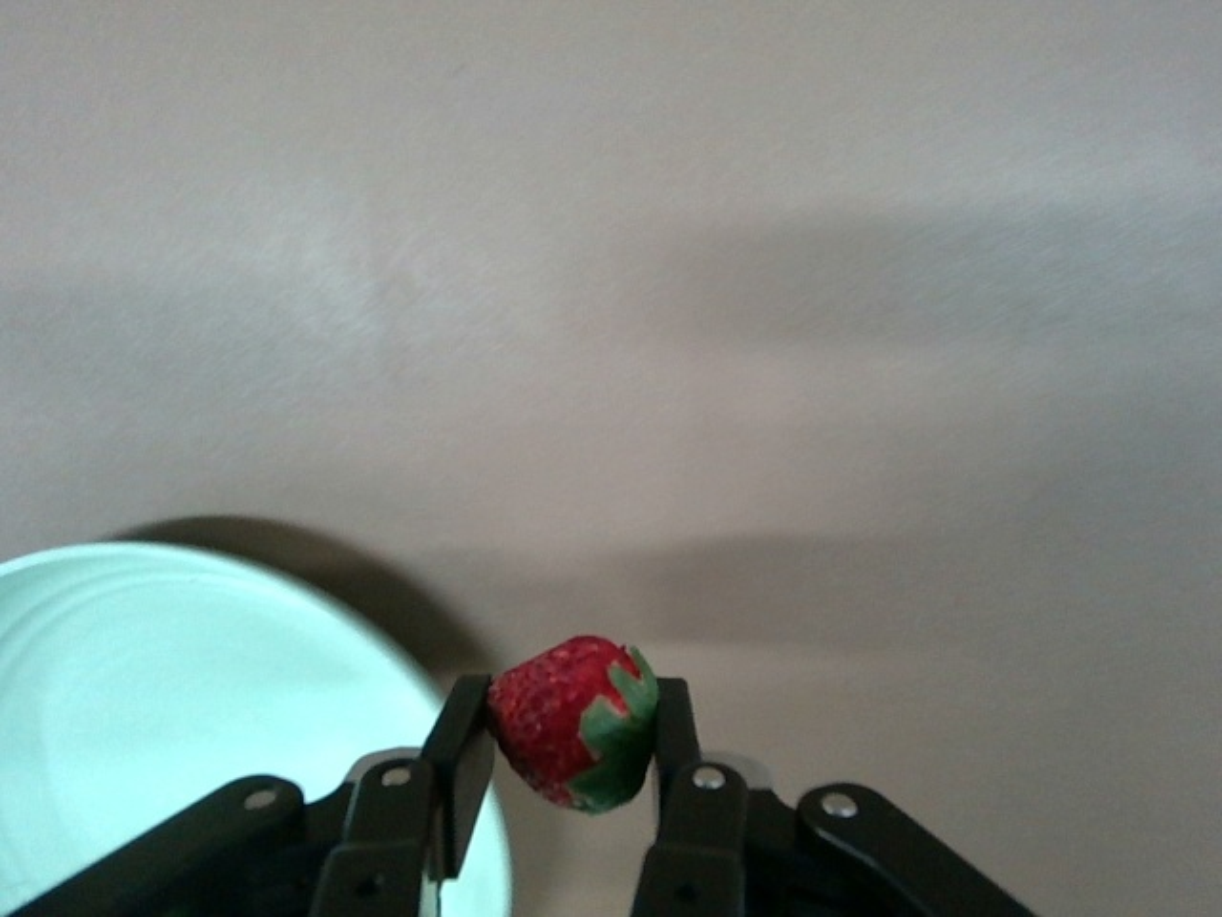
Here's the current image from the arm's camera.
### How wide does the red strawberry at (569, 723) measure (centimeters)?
I'd put it at 3.1 centimeters.

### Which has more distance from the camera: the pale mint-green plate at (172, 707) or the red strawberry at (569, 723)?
The pale mint-green plate is further.

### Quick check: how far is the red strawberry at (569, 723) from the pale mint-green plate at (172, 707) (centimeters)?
16.9 centimeters or so.

